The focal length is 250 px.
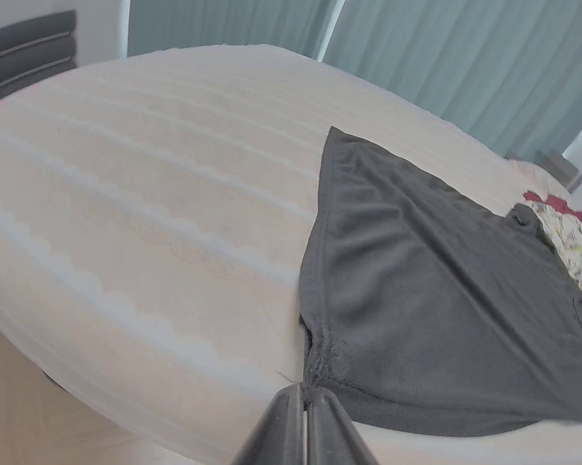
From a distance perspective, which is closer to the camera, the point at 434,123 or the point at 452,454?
the point at 452,454

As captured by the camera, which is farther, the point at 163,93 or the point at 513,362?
the point at 163,93

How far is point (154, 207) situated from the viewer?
19.8 centimetres

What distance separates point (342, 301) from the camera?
16.7 centimetres

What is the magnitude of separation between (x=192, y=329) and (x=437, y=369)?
17.1cm

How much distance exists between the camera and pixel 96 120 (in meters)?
0.279

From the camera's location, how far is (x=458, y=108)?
1.329 metres

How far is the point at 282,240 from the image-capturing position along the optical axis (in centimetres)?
20.9

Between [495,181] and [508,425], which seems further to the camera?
[495,181]

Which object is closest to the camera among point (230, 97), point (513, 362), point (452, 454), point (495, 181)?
point (452, 454)

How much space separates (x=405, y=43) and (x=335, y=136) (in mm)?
1384

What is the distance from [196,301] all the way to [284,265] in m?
0.070

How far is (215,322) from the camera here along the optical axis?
145 millimetres

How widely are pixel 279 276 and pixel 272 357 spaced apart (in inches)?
2.37

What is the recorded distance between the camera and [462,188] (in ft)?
1.513

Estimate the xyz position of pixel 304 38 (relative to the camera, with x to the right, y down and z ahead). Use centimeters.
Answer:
(7.2, -121.5, 137.6)

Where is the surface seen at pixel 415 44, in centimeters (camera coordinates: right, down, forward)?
(70.3, -112.2, 119.8)

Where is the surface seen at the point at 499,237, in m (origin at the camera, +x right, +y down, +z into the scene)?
(0.331, 0.000, 0.327)

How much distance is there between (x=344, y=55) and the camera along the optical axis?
4.504ft

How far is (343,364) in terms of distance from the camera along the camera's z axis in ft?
0.435

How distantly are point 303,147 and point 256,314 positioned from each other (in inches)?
10.39

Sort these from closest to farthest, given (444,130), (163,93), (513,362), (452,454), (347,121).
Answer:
(452,454)
(513,362)
(163,93)
(347,121)
(444,130)

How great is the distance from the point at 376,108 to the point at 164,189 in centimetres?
71.2
